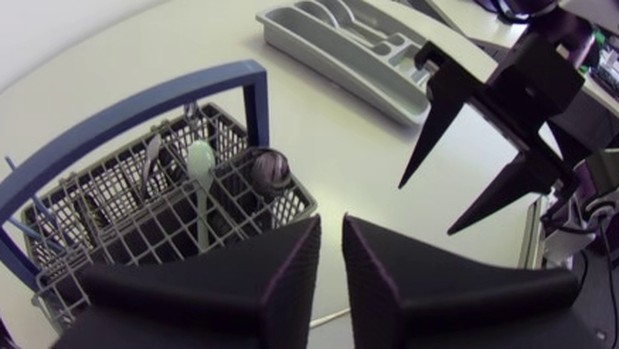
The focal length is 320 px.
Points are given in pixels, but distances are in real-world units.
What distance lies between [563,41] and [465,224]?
154mm

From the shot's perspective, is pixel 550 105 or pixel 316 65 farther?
pixel 316 65

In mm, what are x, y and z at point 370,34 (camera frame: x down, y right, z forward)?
(-301, 130, 639)

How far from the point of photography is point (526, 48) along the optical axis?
0.136m

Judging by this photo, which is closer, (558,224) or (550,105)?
(550,105)

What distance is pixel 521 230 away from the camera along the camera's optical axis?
40.9cm

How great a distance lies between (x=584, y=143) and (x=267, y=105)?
2418 mm

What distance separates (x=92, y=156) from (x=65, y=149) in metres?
0.303

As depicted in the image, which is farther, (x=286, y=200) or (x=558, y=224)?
(x=558, y=224)

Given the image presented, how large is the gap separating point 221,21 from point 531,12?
1.977 ft

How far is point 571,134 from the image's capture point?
5.537 ft

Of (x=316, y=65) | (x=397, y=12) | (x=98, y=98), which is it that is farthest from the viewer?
(x=397, y=12)

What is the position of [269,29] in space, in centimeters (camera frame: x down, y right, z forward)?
(-26.4, -7.6, 54.4)

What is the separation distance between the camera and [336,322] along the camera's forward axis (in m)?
0.307

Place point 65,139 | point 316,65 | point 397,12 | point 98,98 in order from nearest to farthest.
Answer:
point 65,139 → point 98,98 → point 316,65 → point 397,12

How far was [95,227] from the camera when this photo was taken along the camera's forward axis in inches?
7.86

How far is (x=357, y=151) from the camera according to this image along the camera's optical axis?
17.81 inches

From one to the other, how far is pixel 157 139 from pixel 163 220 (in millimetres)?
60

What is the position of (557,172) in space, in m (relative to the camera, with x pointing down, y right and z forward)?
(0.003, 0.175, 0.179)

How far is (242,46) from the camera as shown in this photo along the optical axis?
0.566 metres

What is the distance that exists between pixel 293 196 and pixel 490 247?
29.9cm

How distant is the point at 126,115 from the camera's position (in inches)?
5.62

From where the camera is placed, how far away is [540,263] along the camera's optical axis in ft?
1.094
